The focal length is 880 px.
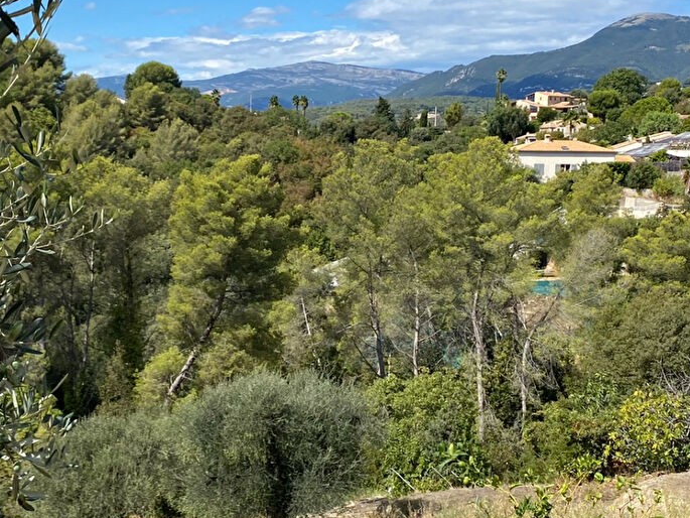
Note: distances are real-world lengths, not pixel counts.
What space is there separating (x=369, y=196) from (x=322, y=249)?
6.13 meters

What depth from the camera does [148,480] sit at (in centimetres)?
1603

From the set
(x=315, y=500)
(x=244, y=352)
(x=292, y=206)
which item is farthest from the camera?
(x=292, y=206)

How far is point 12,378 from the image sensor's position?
240 centimetres

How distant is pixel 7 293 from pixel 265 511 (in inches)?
506

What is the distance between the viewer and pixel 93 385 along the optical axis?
24.6m

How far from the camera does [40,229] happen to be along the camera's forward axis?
2.63 metres

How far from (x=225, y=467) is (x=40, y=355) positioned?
1260 centimetres

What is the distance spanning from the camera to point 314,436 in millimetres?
14714

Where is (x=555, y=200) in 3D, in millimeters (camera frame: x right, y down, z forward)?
(6793, -1912, 29388)

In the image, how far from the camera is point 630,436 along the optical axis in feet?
59.7

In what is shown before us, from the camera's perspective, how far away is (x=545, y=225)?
25.9 metres

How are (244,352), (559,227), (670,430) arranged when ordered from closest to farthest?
(670,430)
(244,352)
(559,227)

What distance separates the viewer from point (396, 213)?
27831mm

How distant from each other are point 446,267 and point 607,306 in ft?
14.9

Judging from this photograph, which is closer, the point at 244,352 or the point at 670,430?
the point at 670,430

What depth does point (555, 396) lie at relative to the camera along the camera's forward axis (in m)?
25.1

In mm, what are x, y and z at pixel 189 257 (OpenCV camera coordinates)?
(-4057, -35, 22745)

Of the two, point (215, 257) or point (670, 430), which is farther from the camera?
point (215, 257)

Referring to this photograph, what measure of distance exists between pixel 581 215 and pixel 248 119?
33.2 m

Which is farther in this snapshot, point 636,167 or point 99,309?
point 636,167

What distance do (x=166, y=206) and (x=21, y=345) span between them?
24.0m

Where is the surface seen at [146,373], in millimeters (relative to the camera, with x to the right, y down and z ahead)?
(-5217, 3003, 22803)
